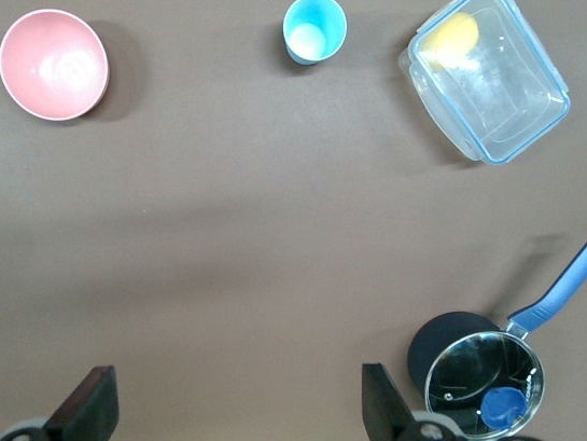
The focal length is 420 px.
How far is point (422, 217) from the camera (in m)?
0.628
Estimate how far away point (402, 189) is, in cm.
62.0
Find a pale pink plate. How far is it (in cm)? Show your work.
Position in the image: (52, 57)
Endpoints: (16, 101), (89, 28)
Span in the image = √((89 − 16)² + (101 − 28)²) = 103 px
Actual span ≈ 13.7 cm
Depth = focal length × actual span ÷ span in the image = 420 × 13.7 ÷ 103 = 55.9 cm
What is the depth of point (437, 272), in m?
0.642
